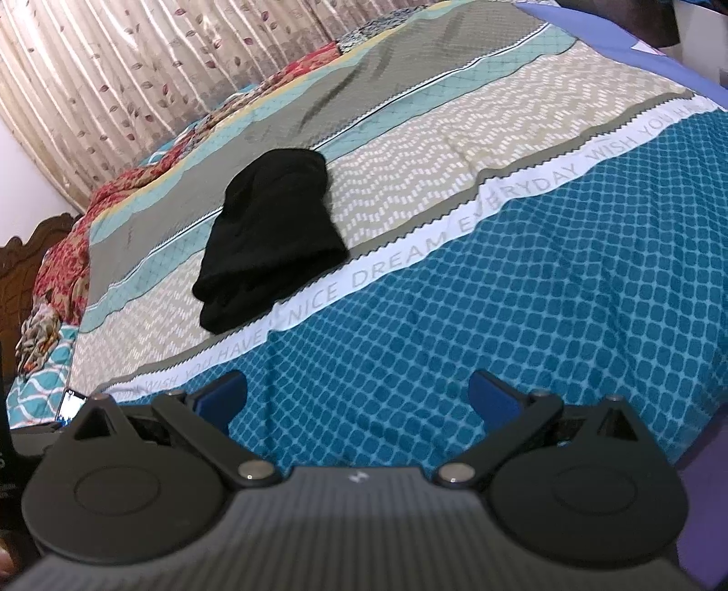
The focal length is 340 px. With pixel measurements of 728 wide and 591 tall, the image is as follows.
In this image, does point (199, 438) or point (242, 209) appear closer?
point (199, 438)

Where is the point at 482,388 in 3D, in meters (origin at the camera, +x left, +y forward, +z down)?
(-0.046, 0.117, 0.035)

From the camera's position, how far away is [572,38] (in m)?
0.375

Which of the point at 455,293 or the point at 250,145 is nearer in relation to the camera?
the point at 455,293

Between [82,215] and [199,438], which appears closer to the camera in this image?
[199,438]

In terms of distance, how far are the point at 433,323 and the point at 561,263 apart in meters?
0.095

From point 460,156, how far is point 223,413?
33.7cm

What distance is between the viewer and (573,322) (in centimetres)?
16.3

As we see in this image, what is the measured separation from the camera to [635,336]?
0.472 ft

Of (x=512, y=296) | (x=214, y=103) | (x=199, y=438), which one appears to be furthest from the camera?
(x=214, y=103)

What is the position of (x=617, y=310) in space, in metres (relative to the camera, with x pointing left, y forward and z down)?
(-0.153, 0.157, 0.010)

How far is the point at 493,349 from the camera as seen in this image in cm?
19.0

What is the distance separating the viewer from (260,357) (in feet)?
1.008

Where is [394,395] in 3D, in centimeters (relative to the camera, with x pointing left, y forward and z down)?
(-2.3, 20.9, 6.4)

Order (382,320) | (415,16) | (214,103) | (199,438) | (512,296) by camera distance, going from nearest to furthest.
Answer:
(199,438)
(512,296)
(382,320)
(415,16)
(214,103)

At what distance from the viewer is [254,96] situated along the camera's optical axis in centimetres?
85.1

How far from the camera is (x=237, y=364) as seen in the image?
1.049 feet

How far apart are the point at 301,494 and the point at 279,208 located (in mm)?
323

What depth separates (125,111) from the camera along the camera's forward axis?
3.346 feet

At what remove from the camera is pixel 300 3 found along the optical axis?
2.976ft

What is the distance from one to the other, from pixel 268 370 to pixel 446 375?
151 mm

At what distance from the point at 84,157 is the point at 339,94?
1.345 m

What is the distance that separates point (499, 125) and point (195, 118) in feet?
4.077
